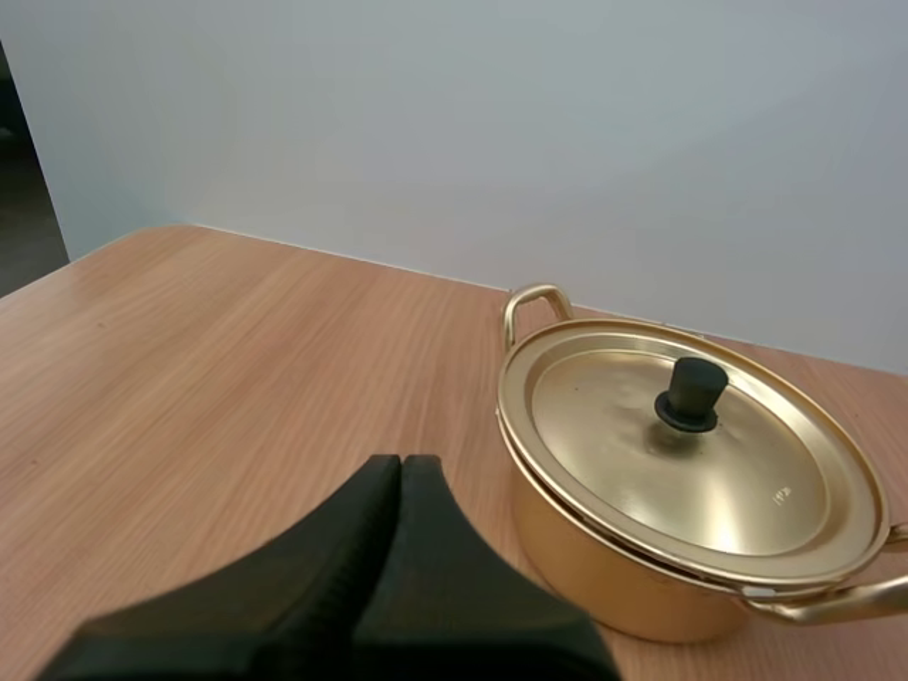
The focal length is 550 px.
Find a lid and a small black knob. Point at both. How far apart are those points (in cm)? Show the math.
Lid: at (678, 446), depth ≈ 23.4 cm
Small black knob: at (685, 405), depth ≈ 23.8 cm
Offset across the image ≈ 1.8 cm
Depth offset = 23.8 − 23.4 = 0.4 cm
Straight-line distance = √(offset across the image² + depth offset²) = √(1.8² + 0.4²) = 1.8 cm
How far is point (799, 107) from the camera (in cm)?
38.4
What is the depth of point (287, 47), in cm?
41.8
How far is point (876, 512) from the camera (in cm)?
22.1
